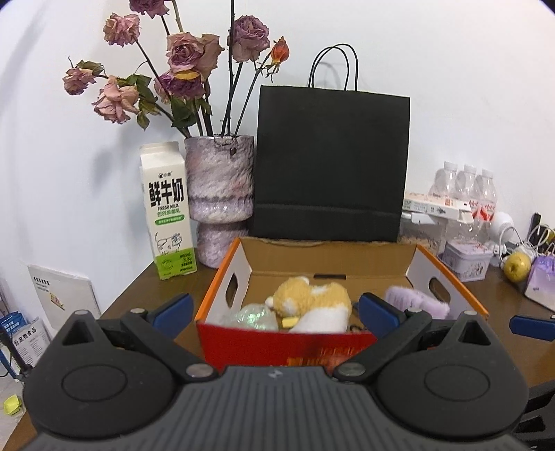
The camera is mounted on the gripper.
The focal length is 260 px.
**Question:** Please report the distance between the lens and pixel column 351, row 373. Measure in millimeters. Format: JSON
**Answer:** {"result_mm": 58}

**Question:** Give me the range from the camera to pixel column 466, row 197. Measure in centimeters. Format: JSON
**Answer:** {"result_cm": 47.4}

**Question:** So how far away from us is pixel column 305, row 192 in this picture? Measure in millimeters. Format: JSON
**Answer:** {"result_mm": 427}

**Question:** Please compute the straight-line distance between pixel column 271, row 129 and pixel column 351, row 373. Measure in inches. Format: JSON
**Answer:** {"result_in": 15.6}

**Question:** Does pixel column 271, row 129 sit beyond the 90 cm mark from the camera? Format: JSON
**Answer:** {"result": false}

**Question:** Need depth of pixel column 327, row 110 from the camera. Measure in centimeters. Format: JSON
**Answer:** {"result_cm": 38.2}

